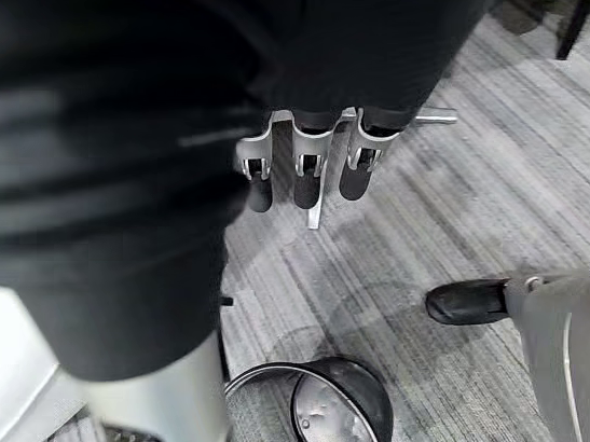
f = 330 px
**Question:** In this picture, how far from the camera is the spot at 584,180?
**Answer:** 525 mm.

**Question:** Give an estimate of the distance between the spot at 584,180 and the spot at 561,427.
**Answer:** 471 mm.

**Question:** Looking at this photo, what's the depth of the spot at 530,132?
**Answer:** 566 mm.

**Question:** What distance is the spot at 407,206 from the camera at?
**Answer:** 602 mm.

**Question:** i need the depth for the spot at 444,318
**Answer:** 528 mm.

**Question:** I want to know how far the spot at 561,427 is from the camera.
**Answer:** 207 mm.

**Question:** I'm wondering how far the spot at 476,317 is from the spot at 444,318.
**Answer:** 44 mm.

